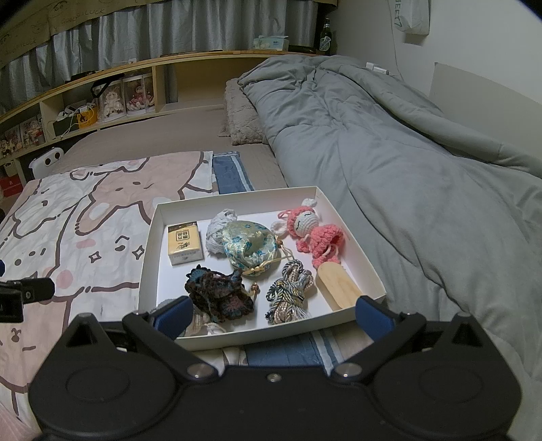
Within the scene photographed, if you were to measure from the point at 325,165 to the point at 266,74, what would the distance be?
510mm

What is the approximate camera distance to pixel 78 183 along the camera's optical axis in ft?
1.928

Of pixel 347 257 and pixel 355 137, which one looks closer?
pixel 347 257

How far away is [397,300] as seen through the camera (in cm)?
30.5

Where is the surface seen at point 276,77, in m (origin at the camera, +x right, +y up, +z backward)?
(-0.002, 0.570, -0.783)

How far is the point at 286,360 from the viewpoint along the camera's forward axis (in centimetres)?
28.6

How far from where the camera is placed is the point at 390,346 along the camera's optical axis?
6.3 centimetres

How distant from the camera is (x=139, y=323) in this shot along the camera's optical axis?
0.072 meters

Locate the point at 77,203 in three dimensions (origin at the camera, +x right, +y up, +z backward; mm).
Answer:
(-527, 85, -512)

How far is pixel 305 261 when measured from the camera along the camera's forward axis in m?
0.412

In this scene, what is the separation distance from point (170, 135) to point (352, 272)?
0.876 meters

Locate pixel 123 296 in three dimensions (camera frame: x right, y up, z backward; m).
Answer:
(-0.238, -0.095, -0.333)

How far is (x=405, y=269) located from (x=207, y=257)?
0.306m

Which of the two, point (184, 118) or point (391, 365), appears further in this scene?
point (184, 118)

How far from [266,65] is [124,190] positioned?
0.661m

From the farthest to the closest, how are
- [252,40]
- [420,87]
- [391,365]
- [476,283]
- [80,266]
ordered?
[252,40], [420,87], [80,266], [476,283], [391,365]

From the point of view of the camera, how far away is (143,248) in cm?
42.3

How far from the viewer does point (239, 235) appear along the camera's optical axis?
37.5cm

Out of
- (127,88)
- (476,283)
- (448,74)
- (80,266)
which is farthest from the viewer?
(127,88)

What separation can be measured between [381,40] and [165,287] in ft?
4.343

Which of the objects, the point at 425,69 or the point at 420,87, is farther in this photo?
the point at 420,87

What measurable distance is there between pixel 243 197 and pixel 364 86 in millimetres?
616

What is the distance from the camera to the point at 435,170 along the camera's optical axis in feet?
1.358
